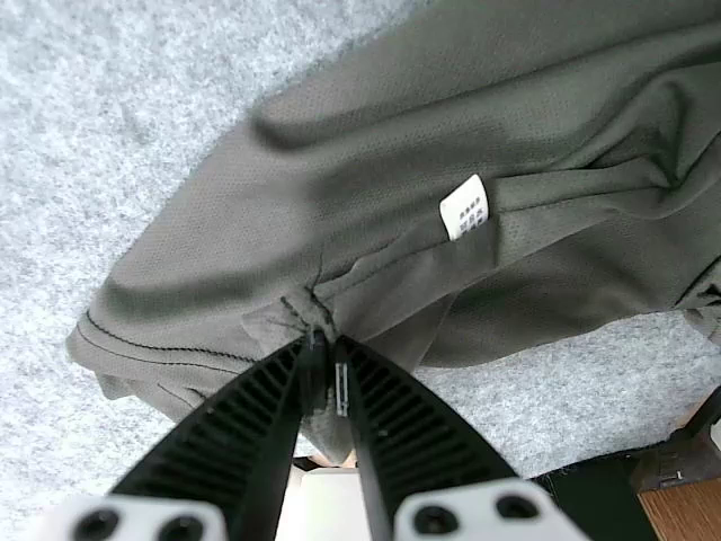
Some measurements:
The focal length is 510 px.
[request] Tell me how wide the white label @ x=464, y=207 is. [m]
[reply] 0.016 metres
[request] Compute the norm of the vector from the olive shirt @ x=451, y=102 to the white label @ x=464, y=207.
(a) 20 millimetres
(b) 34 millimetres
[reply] b
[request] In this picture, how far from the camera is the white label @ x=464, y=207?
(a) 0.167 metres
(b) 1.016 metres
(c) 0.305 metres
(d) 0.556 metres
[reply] a
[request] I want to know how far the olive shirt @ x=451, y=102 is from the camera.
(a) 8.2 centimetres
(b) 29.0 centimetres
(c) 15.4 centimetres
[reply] c
